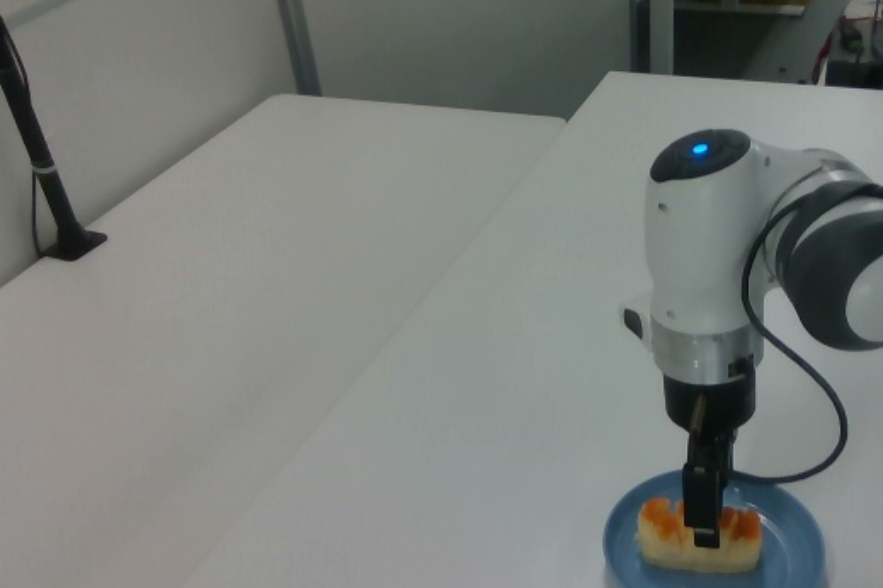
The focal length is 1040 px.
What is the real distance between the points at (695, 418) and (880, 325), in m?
0.190
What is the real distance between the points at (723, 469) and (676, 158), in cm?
27.0
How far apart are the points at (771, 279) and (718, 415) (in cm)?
11.5
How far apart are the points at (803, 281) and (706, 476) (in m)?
0.196
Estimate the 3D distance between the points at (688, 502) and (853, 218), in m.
0.270
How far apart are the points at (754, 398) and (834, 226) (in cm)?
19.5
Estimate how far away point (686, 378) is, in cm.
79.3
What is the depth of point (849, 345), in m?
0.700
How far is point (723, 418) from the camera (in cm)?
81.7
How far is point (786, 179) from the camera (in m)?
0.735
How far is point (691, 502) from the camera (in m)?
0.826
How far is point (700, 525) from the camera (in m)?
0.835
